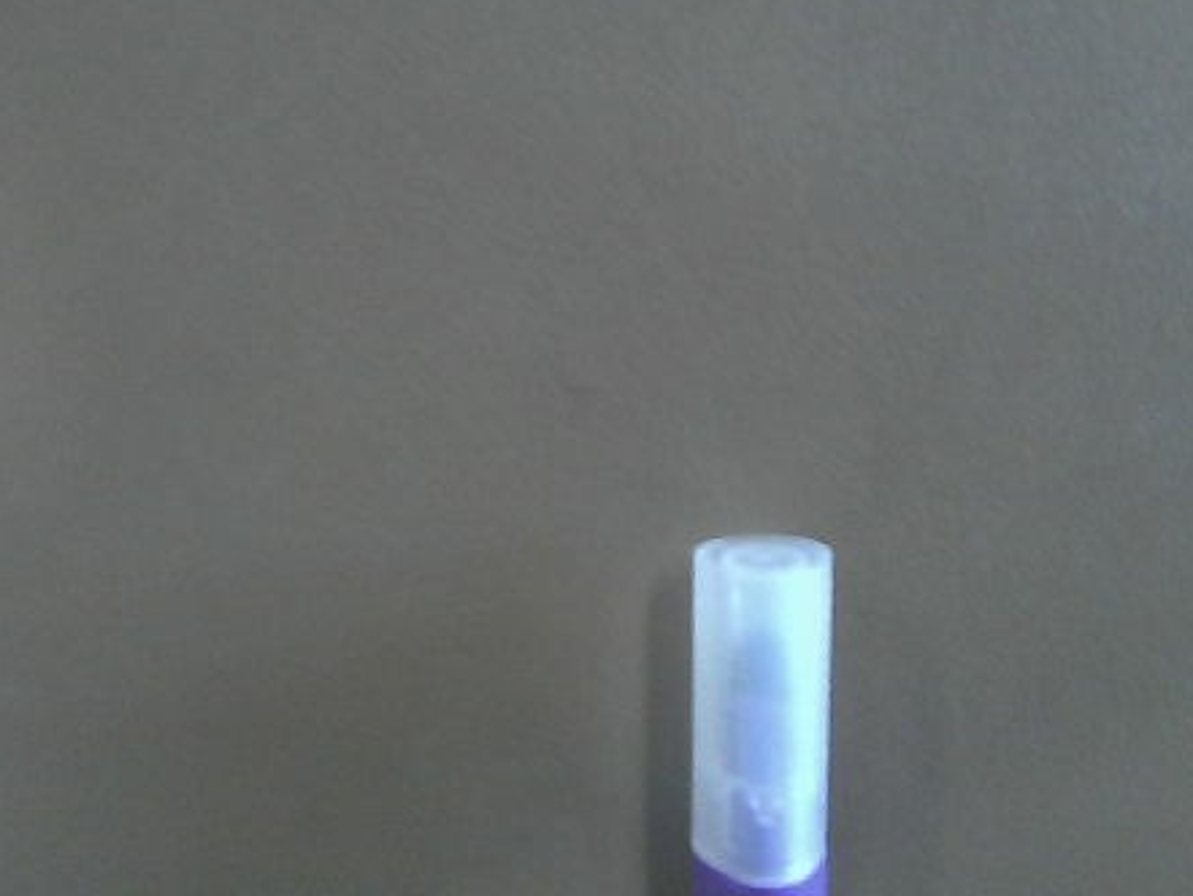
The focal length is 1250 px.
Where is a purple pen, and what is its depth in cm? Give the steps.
Position in the image: (764, 586)
Endpoints: (693, 780), (826, 780)
Span in pixels = 826 - 693 = 133 px
True span ≈ 1.5 cm
Depth = focal length * true span / span in pixels = 1250 * 1.5 / 133 = 14.1 cm
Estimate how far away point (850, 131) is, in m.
0.148
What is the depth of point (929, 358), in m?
0.153
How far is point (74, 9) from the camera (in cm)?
14.2
